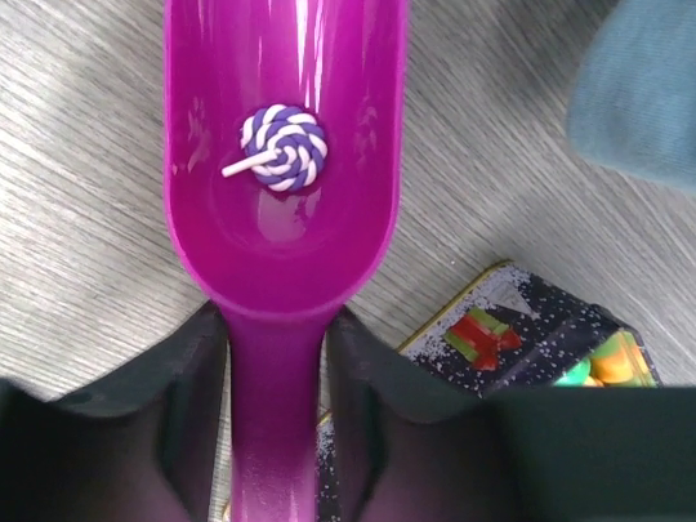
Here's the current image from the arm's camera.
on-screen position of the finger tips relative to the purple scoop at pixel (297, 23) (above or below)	below
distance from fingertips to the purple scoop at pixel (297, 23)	7.9 cm
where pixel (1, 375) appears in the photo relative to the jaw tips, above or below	below
